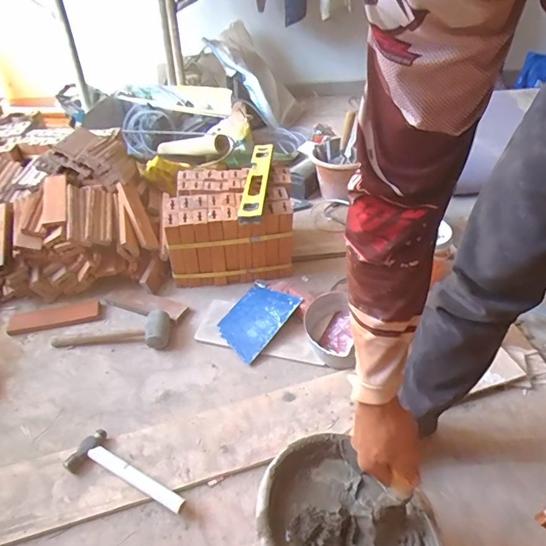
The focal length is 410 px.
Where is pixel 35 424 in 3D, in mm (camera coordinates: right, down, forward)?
(-512, 326, 889)

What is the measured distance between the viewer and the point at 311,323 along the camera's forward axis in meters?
1.08

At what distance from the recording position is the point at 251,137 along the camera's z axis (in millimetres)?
1679

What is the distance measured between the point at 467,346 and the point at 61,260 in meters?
1.00

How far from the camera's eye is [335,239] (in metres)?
1.33

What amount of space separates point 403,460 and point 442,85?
386mm

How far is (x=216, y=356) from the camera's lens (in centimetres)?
100.6

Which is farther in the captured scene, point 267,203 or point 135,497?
point 267,203

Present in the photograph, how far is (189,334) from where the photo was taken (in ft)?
3.52

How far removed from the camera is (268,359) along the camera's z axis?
997 mm

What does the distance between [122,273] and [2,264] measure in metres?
0.29

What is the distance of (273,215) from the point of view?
1084 millimetres

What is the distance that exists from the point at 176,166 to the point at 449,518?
1.21 meters

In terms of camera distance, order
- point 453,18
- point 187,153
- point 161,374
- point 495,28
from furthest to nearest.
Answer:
point 187,153, point 161,374, point 495,28, point 453,18

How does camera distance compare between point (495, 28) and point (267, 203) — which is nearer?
point (495, 28)

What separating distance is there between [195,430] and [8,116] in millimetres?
1383

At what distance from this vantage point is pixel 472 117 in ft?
1.04

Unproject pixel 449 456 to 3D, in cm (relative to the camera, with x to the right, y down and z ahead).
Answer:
(35.3, 36.8, 82.8)

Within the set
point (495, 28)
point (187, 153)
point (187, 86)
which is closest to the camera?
point (495, 28)

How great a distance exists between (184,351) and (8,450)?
15.94 inches

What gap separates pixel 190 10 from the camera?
174.4 centimetres

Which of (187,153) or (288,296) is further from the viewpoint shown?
(187,153)

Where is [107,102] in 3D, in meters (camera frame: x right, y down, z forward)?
(-0.732, -0.754, 1.824)
